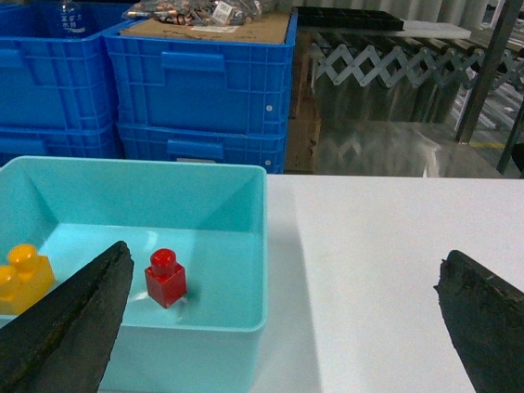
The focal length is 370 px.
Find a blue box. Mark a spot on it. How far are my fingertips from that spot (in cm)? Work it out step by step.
Where the fingertips would meet: pixel (279, 263), depth ≈ 10.1 cm
Blue box: pixel (217, 86), depth ≈ 63.0 cm
Ahead = object depth - fingertip depth = 63.0 - 10.1 = 52.9 cm
Right of the fingertips ≈ -5.8 cm
Down from the fingertips ≈ -17.8 cm
Total distance = sqrt(ahead^2 + right^2 + down^2) = sqrt(52.9^2 + (-5.8)^2 + (-17.8)^2) = 56.1 cm
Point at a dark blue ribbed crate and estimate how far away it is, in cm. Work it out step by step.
Position in the image: (145, 142)
Opposite edges: (123, 143), (285, 154)
Apparent size = sqrt((285 - 123)^2 + (154 - 143)^2) = 162 px
Real size ≈ 30.9 cm
Distance from the camera = focal length * real size / apparent size = 370 * 30.9 / 162 = 70.6 cm
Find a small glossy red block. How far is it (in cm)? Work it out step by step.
Position in the image: (165, 274)
Opposite edges: (161, 249), (170, 306)
Apparent size = sqrt((170 - 161)^2 + (306 - 249)^2) = 58 px
Real size ≈ 6.3 cm
Distance from the camera = focal length * real size / apparent size = 370 * 6.3 / 58 = 40.2 cm
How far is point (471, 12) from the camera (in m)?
1.970
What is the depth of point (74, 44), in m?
0.583
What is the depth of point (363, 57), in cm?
145.9
